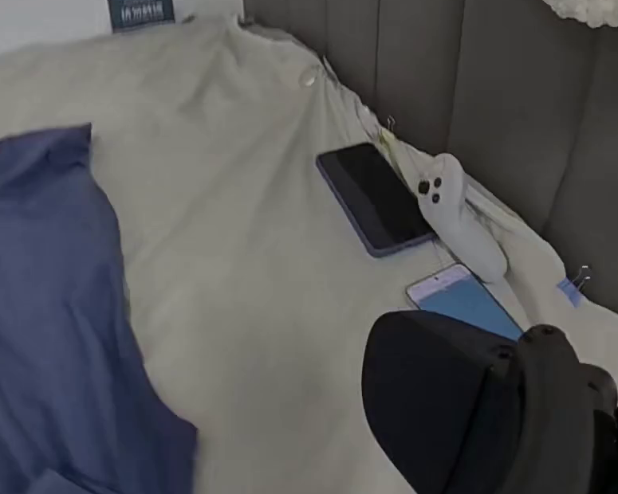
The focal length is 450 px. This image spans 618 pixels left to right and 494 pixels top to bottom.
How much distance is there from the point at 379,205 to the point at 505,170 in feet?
0.457

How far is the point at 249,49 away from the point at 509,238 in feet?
1.975

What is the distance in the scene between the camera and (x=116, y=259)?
0.406 m

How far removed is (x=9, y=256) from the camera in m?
0.402

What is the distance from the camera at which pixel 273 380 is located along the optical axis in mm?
357

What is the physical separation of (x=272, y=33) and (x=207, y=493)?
0.796 m

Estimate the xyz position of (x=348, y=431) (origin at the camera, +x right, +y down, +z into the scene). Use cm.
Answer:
(3.6, 13.6, 33.1)

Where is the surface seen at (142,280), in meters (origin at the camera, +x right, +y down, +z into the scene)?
(-0.152, 0.035, 0.411)

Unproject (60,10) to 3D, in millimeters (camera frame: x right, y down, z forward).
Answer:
(-622, -596, 918)

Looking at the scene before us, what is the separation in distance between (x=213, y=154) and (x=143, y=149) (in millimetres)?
97

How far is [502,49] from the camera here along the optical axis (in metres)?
0.402

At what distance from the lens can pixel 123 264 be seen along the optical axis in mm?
413

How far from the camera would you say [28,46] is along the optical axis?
922 millimetres

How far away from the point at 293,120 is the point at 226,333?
0.342 metres

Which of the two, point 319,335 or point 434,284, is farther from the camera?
point 434,284

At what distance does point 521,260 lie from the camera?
1.348 feet

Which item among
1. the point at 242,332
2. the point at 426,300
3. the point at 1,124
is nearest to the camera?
the point at 242,332

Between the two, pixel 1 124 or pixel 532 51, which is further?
pixel 1 124

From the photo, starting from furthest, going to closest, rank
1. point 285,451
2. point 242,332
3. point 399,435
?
point 242,332, point 285,451, point 399,435

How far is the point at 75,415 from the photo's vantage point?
31.1 cm

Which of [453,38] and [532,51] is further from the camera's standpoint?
[453,38]

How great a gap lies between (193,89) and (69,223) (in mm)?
345

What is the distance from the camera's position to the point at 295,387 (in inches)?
13.95
